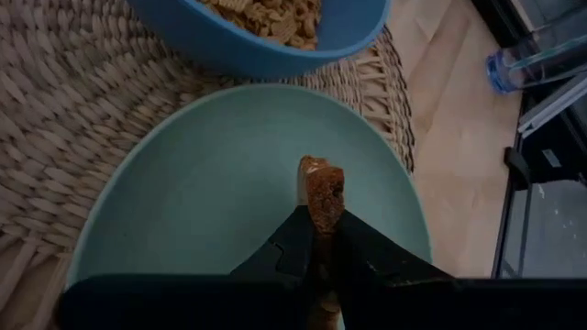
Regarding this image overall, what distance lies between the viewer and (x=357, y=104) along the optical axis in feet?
0.787

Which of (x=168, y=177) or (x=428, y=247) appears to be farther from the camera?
(x=428, y=247)

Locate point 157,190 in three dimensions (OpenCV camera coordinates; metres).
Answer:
(-0.061, 0.010, 0.131)

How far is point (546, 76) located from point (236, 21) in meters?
0.434

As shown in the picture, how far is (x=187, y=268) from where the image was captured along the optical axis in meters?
0.141

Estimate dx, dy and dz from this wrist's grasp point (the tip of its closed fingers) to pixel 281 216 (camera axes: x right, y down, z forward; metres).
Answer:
(-0.019, 0.010, 0.068)

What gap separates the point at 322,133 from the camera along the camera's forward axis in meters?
0.187

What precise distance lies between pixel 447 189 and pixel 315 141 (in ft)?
0.585

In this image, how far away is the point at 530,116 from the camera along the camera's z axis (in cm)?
42.4

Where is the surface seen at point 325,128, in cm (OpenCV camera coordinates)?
(1.8, -2.4, 18.6)

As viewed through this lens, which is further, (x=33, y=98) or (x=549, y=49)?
(x=549, y=49)

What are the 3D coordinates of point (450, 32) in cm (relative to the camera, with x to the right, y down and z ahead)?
(19.5, -17.0, 37.0)

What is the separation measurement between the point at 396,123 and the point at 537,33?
10.98 inches

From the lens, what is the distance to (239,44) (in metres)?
0.107

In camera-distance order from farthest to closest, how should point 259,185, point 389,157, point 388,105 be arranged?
1. point 388,105
2. point 389,157
3. point 259,185

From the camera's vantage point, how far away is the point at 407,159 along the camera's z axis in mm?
263

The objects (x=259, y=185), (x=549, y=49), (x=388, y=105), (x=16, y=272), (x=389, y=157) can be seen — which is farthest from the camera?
(x=549, y=49)

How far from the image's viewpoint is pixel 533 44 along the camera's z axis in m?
0.376

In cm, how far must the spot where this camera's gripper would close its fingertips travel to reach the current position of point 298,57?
6.4

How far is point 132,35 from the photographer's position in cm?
15.5

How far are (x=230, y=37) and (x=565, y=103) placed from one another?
1.654 feet

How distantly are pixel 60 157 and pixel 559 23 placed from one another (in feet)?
1.676

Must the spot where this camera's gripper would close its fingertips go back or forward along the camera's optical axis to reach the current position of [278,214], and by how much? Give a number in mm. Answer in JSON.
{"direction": "forward", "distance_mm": 67}

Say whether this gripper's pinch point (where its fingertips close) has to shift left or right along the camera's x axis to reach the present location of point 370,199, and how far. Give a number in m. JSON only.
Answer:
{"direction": "right", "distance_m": 0.042}

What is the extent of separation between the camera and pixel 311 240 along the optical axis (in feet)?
0.247

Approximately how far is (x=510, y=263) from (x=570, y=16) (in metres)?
0.301
